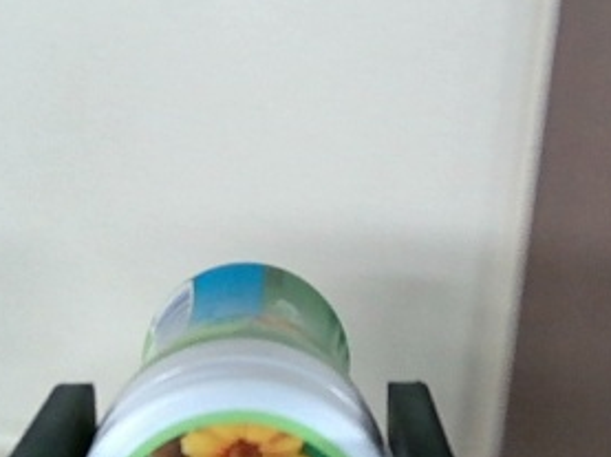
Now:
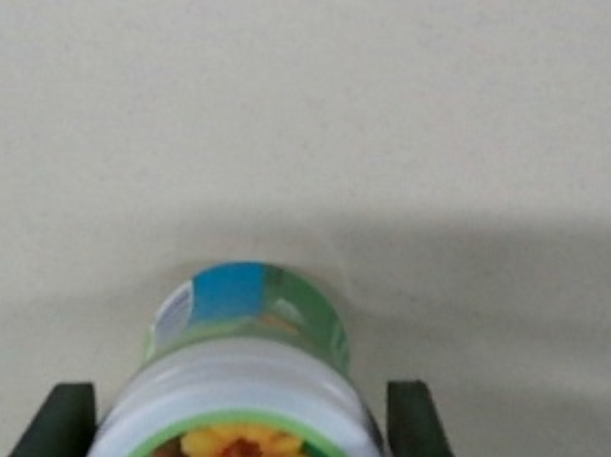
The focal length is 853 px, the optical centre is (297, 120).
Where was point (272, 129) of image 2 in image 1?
[65, 60]
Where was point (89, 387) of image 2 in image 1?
on the gripper
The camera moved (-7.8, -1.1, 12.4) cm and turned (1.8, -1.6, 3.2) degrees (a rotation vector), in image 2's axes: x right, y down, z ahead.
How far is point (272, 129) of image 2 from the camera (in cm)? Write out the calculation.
In image 1: (65, 60)
Lens distortion: small
With the camera's turn undone = (65, 60) rotated by (-1.8, 1.6, -3.2) degrees = (88, 99)
Disparity in x = 88 - 272 = -184 px
Pixels from centre = 88 - 297 = -209 px
Depth = (focal length * move right - pixels from centre * move ahead) / disparity = (853 * (-7.8) - (-209) * 12.4) / (-184) = (-6653.4 - (-2591.6)) / (-184) = -4061.8 / (-184) = 22.1 cm
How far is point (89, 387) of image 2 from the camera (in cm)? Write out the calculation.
In image 1: it moves with the camera, so can't triangulate
Estimated depth: about 14.4 cm
